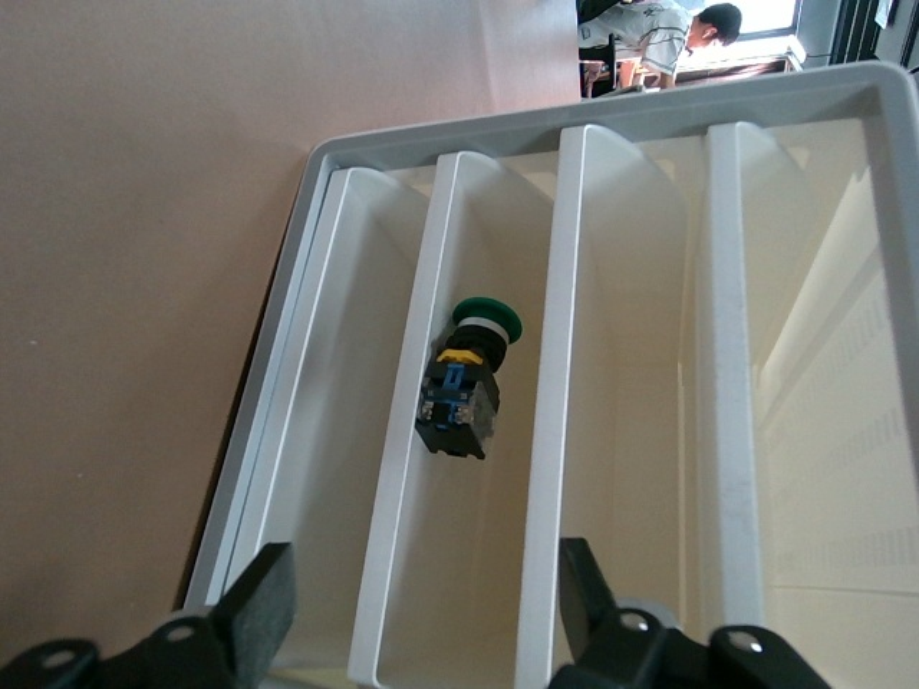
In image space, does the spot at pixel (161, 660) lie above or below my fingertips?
below

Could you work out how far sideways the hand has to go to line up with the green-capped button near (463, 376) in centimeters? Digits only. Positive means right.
1.0

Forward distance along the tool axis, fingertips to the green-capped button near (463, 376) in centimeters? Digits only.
10.2

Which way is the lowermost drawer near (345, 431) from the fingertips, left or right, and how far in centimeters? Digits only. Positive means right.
-5.4

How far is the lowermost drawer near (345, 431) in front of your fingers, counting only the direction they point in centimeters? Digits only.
13.8

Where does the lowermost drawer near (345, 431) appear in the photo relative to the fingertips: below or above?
above

